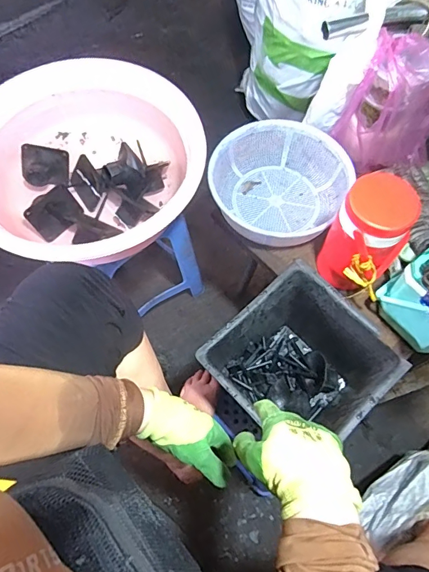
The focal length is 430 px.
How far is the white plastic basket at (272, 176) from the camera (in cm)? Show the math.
Edges: (206, 177), (356, 177)
Physical span ≈ 29.4 cm
Apparent span = 356 − 206 = 150 px
Distance from the camera = focal length × physical span / apparent span = 430 × 29.4 / 150 = 84.3 cm
